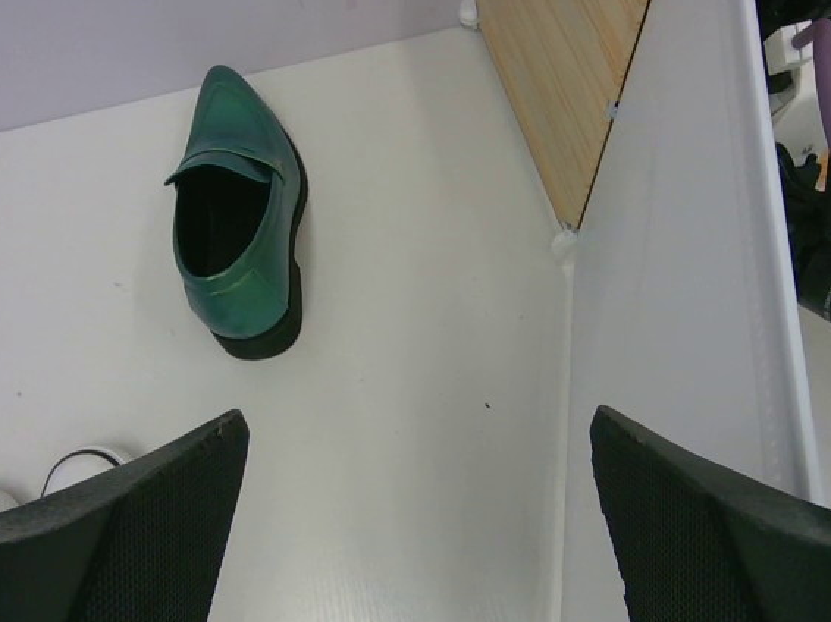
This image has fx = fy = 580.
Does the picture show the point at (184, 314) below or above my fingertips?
above

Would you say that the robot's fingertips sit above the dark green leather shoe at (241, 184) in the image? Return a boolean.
false

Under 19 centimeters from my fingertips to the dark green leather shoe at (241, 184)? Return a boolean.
false

